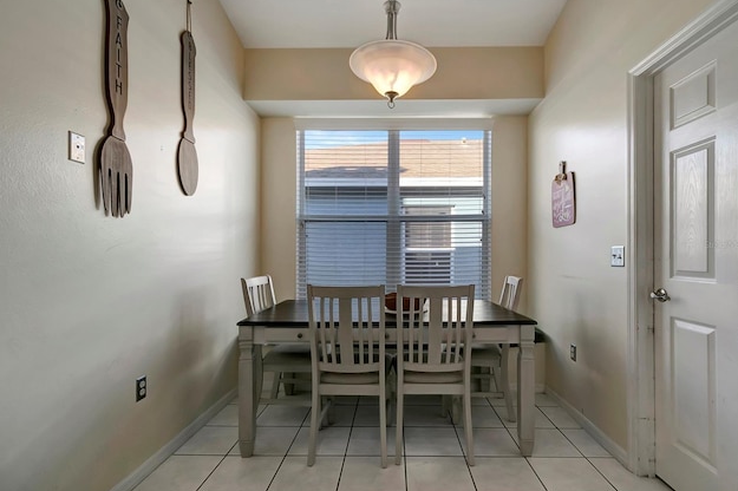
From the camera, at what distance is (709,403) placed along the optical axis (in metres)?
1.56

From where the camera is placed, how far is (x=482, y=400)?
2877mm

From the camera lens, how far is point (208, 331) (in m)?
2.50

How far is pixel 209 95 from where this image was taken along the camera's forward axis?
2.50 m

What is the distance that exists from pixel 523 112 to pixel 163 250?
3.11 m

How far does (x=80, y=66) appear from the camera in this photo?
144cm

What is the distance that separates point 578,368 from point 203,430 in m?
2.54

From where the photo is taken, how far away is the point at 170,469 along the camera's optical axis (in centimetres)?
195

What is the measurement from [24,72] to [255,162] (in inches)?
84.4

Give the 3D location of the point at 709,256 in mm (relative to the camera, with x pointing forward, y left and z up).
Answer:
(1552, -1440, -47)

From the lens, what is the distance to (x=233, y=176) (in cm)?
289

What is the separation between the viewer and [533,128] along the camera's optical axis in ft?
10.7

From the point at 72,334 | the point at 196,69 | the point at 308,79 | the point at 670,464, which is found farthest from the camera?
the point at 308,79

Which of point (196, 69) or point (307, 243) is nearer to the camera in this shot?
point (196, 69)

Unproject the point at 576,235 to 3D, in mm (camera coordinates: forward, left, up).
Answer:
(2473, -1403, 69)

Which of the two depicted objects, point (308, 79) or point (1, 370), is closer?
point (1, 370)

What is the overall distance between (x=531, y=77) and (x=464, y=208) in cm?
121

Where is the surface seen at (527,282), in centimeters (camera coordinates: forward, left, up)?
(338, -146, -34)

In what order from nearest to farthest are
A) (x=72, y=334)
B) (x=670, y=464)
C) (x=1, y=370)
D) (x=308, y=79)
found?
(x=1, y=370), (x=72, y=334), (x=670, y=464), (x=308, y=79)

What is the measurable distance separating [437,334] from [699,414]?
1171 millimetres

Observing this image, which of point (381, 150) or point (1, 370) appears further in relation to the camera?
point (381, 150)

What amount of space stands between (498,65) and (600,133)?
1.22 meters

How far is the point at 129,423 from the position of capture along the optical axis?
68.0 inches
